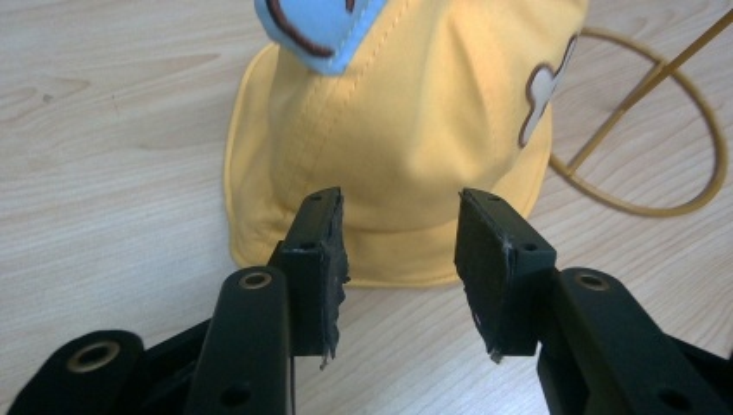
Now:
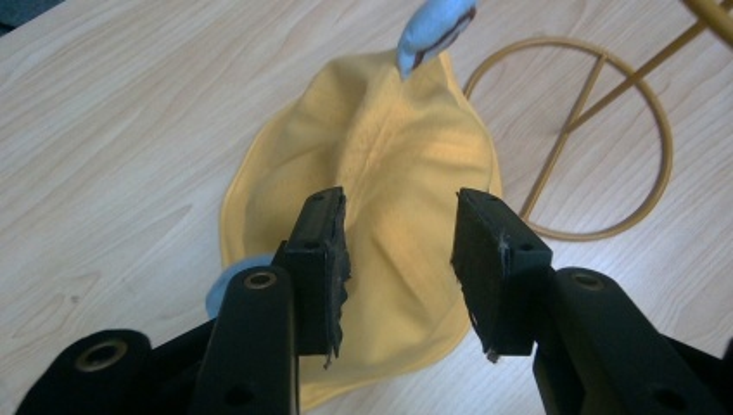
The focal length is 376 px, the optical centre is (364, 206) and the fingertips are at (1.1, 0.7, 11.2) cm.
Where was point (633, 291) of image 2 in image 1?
[679, 282]
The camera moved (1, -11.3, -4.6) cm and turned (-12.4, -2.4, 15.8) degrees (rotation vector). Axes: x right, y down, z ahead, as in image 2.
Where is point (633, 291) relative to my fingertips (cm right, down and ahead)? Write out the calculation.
Match in image 1: (679, 282)
Lens distortion: small
Corrected for the turn = (679, 282) rotated by (12.4, 2.4, -15.8) degrees = (706, 108)
Shift in y = 108 - 291 = -183 px
Pixels from centre = 108 - 206 = -98 px
Depth = (focal length × move down - pixels from centre × move ahead) / shift = (376 × (-11.3) - (-98) × (-4.6)) / (-183) = (-4248.8 - 450.8) / (-183) = -4699.6 / (-183) = 25.7 cm
Right of the camera ≈ 18.6 cm
Down from the camera ≈ 5.9 cm
Offset = (right, down, depth) - fingertips = (18.6, 5.9, 25.7) - (1.1, 0.7, 11.2) = (17.5, 5.2, 14.5) cm
Between the fingers? no
